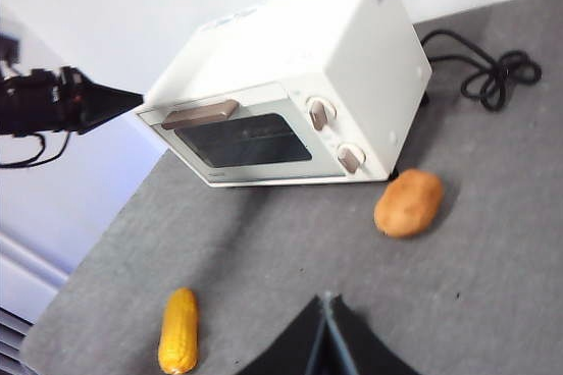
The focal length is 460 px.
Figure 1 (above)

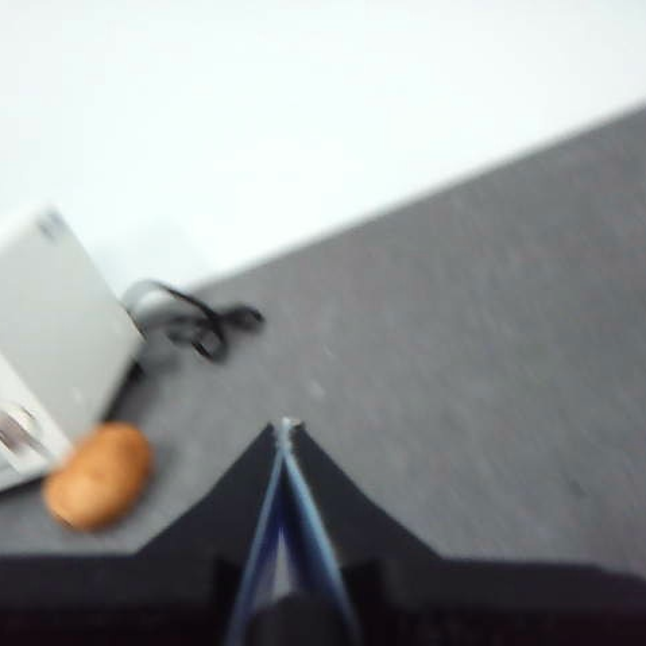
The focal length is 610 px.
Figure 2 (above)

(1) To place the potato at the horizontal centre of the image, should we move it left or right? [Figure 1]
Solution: Left.
